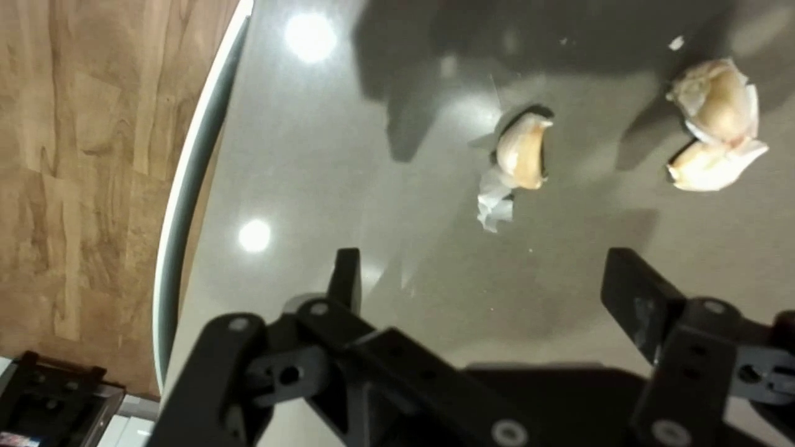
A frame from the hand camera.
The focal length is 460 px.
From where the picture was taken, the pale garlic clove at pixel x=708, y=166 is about 176mm away.
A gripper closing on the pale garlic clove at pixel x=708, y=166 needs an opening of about 18mm.
